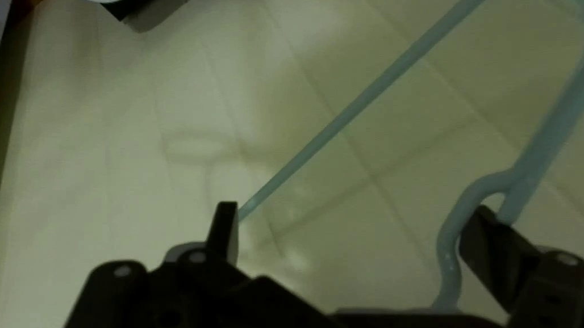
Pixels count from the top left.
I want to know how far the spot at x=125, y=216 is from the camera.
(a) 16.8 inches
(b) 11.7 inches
a
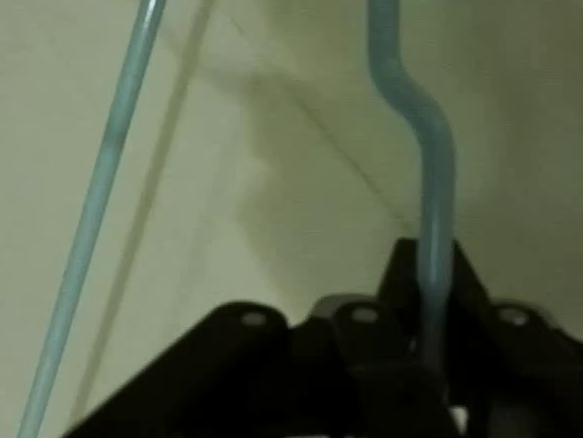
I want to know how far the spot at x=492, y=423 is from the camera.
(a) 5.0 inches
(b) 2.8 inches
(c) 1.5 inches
a
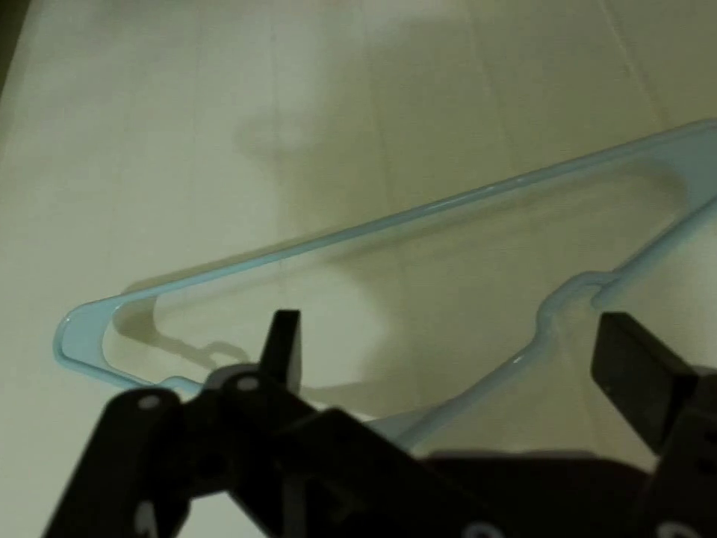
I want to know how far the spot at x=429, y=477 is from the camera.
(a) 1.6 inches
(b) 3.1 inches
b
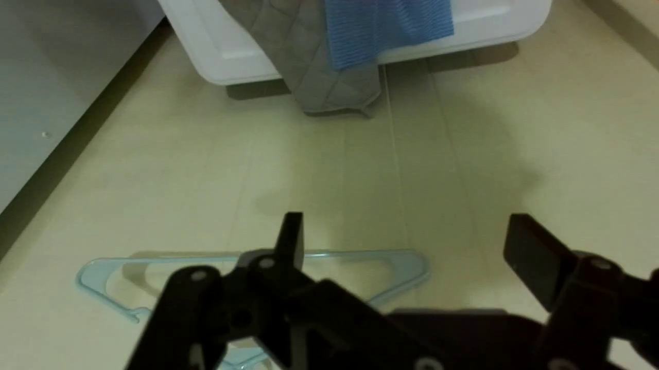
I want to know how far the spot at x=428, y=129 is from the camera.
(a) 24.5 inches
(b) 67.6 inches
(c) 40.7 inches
a
